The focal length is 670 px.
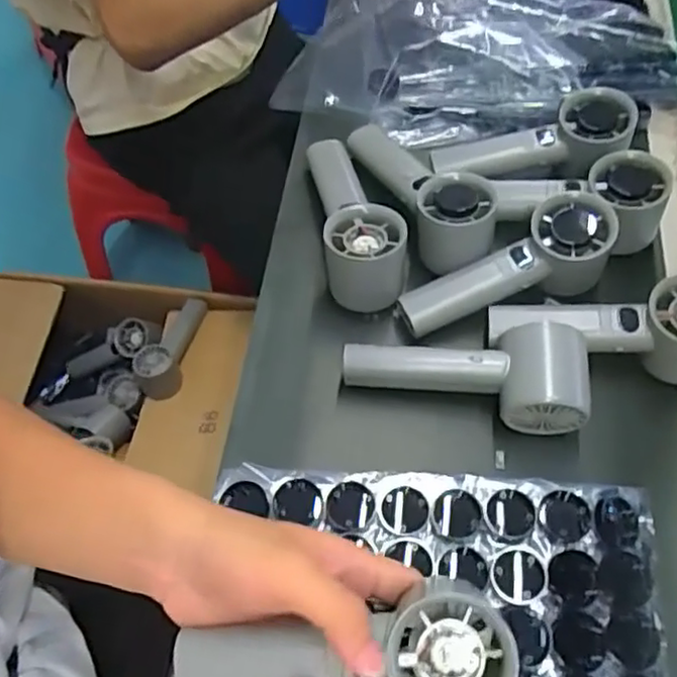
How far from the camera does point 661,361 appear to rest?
0.461 metres

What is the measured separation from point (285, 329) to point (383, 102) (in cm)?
22.6

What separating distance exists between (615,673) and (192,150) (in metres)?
0.706

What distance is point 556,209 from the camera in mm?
473

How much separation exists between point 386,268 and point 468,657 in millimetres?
241

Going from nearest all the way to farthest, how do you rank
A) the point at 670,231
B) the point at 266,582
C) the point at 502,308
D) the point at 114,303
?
the point at 266,582
the point at 502,308
the point at 670,231
the point at 114,303

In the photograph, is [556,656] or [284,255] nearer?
[556,656]

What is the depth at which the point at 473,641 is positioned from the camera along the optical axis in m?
0.304

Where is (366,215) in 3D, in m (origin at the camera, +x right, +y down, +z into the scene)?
(0.020, -0.087, 0.472)

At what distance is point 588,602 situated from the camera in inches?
14.52

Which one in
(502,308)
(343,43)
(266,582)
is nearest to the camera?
(266,582)

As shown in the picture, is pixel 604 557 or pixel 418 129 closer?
pixel 604 557

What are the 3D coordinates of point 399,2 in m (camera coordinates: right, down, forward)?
(0.057, -0.316, 0.626)

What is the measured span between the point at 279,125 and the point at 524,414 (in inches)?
24.35

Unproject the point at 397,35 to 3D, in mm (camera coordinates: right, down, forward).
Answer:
(53, -272, 599)

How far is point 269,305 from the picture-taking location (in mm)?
505

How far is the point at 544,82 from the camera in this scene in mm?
578

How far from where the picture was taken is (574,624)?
36.7cm

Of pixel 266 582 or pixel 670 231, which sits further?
pixel 670 231

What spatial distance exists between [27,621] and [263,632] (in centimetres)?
23.7

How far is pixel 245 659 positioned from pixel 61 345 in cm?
86.2

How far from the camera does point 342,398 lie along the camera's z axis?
1.614 feet

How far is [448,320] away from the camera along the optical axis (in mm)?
476
